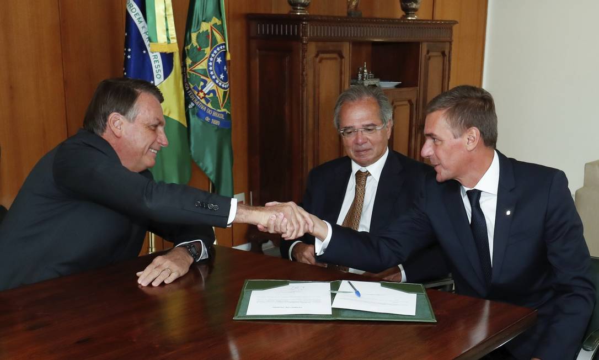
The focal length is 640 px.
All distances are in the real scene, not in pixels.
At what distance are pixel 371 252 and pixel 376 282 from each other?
37cm

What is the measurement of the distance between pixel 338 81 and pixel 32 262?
3.07 m

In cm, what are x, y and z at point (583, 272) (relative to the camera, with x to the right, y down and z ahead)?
(94, 30, 212)

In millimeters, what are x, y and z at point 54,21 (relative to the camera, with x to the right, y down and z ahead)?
(-1461, -947, 3852)

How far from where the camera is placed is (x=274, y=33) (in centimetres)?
480

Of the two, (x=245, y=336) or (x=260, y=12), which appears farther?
(x=260, y=12)

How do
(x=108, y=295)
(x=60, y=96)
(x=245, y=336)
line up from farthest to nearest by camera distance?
(x=60, y=96)
(x=108, y=295)
(x=245, y=336)

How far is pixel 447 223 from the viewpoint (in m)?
2.37

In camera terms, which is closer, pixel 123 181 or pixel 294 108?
pixel 123 181

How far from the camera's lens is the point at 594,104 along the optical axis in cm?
669

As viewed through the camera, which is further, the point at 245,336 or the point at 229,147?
the point at 229,147

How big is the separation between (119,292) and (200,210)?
375 millimetres

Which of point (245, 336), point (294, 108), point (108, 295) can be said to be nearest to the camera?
point (245, 336)

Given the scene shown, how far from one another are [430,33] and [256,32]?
1.65 metres

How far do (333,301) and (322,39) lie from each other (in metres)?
3.13

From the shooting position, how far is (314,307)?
188 centimetres

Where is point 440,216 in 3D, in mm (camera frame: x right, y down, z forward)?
(524, 136, 2398)

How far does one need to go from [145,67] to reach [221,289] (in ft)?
7.00

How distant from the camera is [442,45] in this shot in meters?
5.83

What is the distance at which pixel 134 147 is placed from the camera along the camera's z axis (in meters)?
2.54

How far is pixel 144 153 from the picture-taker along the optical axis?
257 cm

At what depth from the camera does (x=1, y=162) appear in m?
3.69

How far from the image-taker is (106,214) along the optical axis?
7.86 feet
